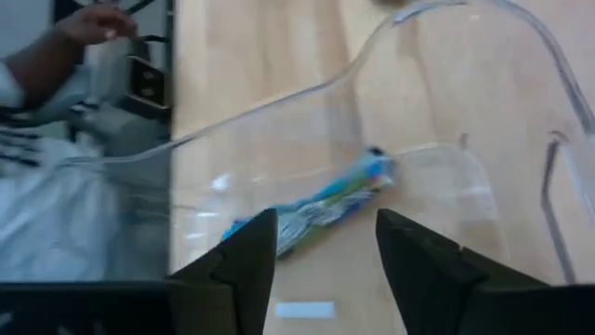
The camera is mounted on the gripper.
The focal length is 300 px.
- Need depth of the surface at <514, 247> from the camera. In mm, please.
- 161 mm
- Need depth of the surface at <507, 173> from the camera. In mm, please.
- 171 mm
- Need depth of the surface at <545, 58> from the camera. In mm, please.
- 175 mm
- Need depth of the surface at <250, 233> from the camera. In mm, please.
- 83 mm
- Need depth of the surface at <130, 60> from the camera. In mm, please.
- 282 mm
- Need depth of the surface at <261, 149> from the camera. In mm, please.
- 264 mm
